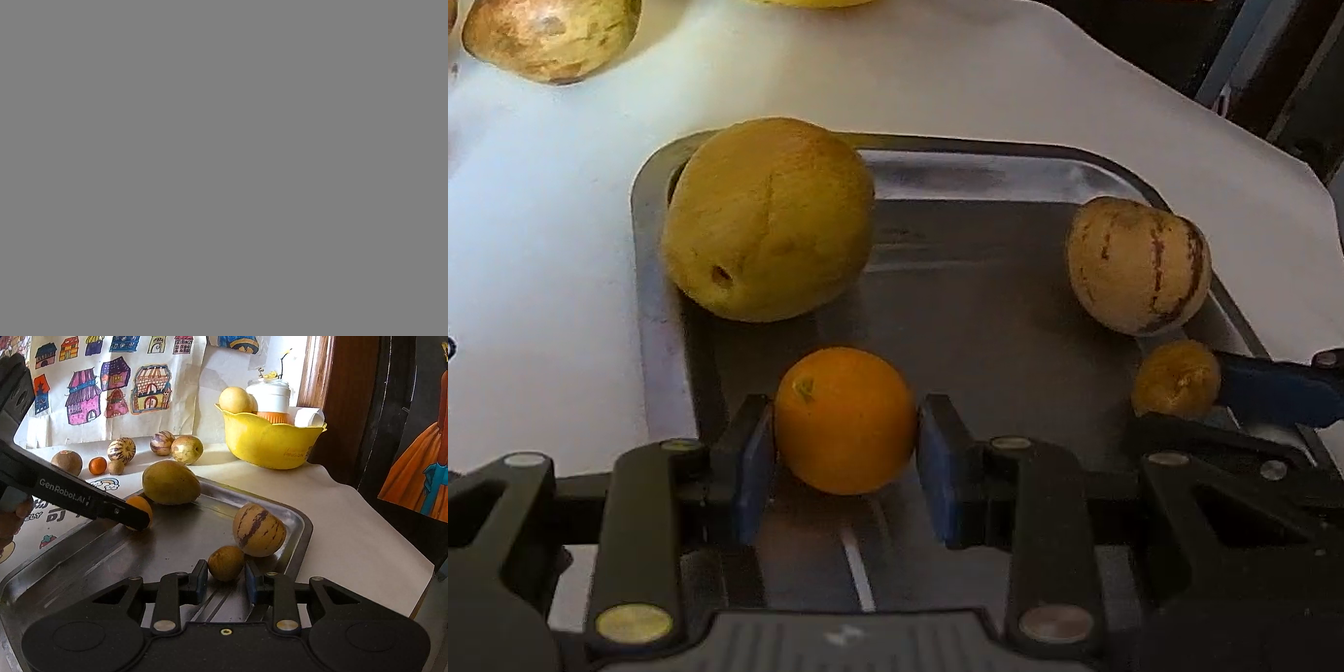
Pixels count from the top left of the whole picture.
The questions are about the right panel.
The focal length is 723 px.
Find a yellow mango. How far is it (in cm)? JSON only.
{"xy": [769, 220], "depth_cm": 16.9}
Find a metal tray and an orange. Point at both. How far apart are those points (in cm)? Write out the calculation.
Metal tray: at (995, 189), depth ~ 27.3 cm
Orange: at (844, 420), depth ~ 14.5 cm
Offset in the image plane ~ 8.1 cm
Depth offset = 27.3 - 14.5 = 12.8 cm
Straight-line distance = sqrt(offset in the image plane**2 + depth offset**2) = sqrt(8.1**2 + 12.8**2) = 15.1 cm
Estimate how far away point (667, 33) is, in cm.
30.6
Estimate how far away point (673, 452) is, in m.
0.103
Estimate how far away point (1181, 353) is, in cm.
19.8
